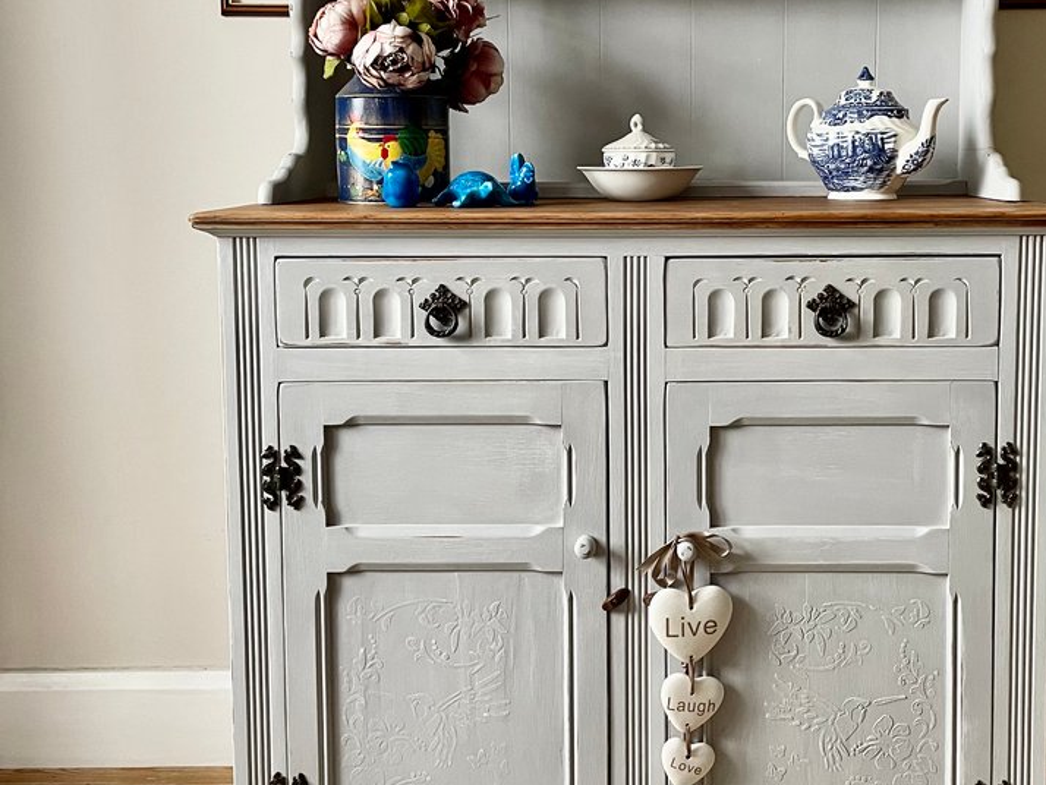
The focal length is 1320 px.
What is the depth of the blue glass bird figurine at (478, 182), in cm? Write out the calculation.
Edges: (434, 199), (538, 194)
Physical size ≈ 14.2 cm
Apparent size = √((538 − 434)² + (199 − 194)²) = 104 px
Distance = focal length × physical size / apparent size = 1320 × 14.2 / 104 = 180.2 cm
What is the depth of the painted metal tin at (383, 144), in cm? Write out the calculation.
Edges: (357, 79), (357, 203)
Physical size ≈ 17.6 cm
Apparent size = 203 − 79 = 124 px
Distance = focal length × physical size / apparent size = 1320 × 17.6 / 124 = 187.4 cm
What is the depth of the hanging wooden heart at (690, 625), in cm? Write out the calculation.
Edges: (647, 621), (731, 621)
Physical size ≈ 10.8 cm
Apparent size = 731 − 647 = 84 px
Distance = focal length × physical size / apparent size = 1320 × 10.8 / 84 = 169.7 cm
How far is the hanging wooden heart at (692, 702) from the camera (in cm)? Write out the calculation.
Edges: (660, 699), (723, 699)
Physical size ≈ 8.2 cm
Apparent size = 723 − 660 = 63 px
Distance = focal length × physical size / apparent size = 1320 × 8.2 / 63 = 171.8 cm
